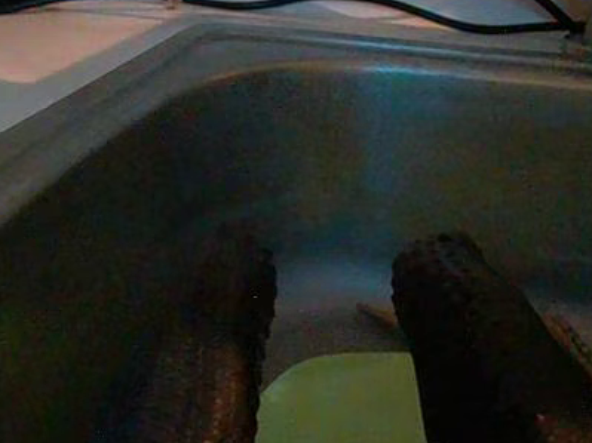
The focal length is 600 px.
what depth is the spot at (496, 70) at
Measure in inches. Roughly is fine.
Roughly 13 in from the viewpoint.
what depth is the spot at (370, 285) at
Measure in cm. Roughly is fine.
I'd say 39 cm.
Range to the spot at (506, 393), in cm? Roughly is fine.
The spot at (506, 393) sits about 7 cm away.
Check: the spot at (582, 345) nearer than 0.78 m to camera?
yes
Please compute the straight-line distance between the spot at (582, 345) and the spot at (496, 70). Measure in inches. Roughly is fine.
Approximately 7 in.
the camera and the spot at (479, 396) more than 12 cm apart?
no
